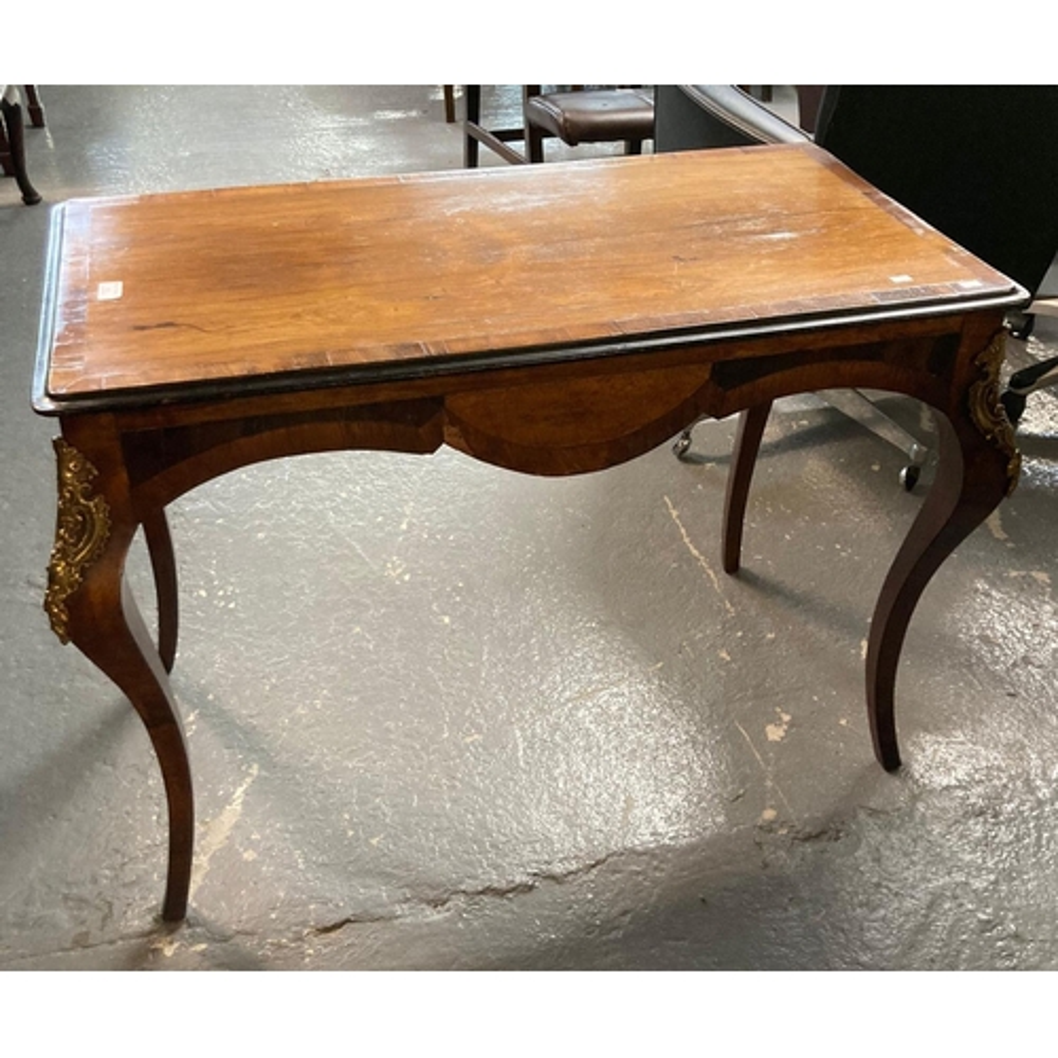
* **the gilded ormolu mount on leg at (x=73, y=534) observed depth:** 1.76m
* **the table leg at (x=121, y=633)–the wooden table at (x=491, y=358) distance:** 0.53m
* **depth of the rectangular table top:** 1.93m
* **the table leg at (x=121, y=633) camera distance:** 1.86m
